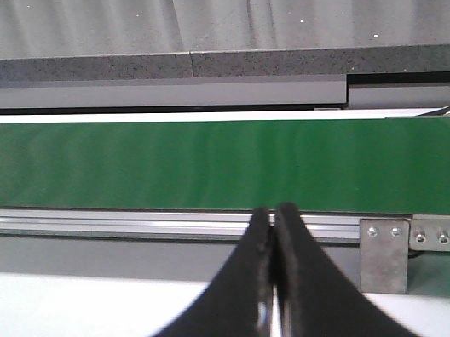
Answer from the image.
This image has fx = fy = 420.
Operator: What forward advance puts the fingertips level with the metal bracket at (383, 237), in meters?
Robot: That'd be 0.134 m.
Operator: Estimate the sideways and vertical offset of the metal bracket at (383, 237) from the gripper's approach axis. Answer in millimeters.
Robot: You'd move 73 mm right and 97 mm down.
